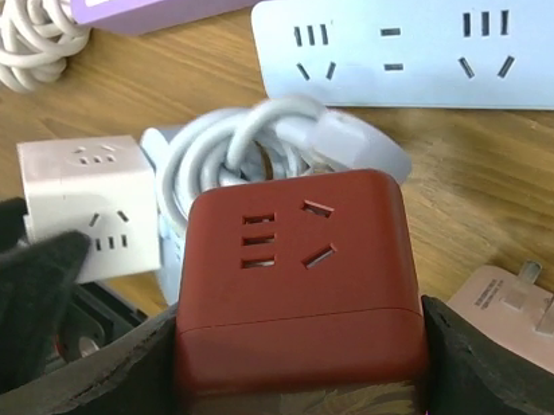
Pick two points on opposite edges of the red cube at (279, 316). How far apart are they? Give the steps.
Physical span ≈ 5.3 cm
Opposite edges: (177, 328), (419, 301)
Span in pixels = √((419 - 177)² + (328 - 301)²) = 244 px
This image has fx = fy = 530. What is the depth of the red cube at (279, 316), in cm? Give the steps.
Distance from the camera = focal length · physical span / span in pixels = 530 · 5.3 / 244 = 11.5 cm
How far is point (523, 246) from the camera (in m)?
0.222
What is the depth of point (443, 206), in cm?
23.6
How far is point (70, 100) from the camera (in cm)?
36.3
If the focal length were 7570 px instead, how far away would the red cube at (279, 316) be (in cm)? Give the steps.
Distance from the camera = focal length · physical span / span in pixels = 7570 · 5.3 / 244 = 164.4 cm
